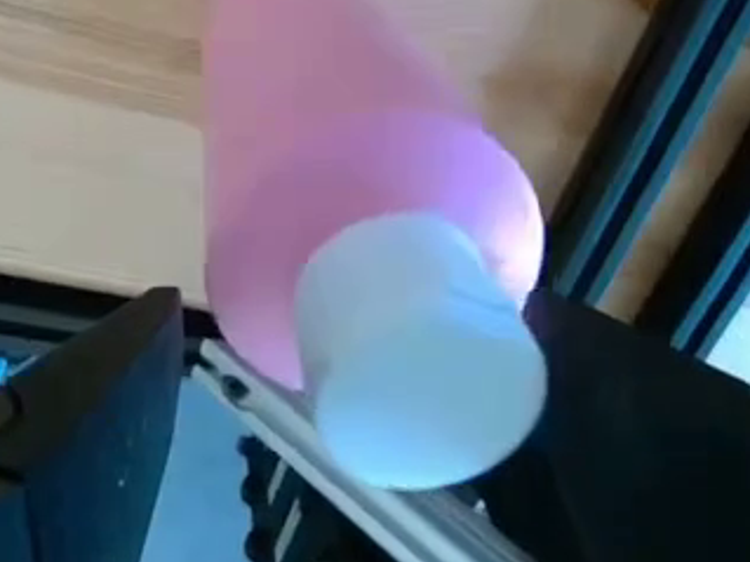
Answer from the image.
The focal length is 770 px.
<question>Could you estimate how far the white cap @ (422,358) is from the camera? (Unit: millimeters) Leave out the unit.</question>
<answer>83</answer>
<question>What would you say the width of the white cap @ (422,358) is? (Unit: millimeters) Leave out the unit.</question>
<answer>25</answer>
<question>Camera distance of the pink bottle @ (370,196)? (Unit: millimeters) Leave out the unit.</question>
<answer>102</answer>
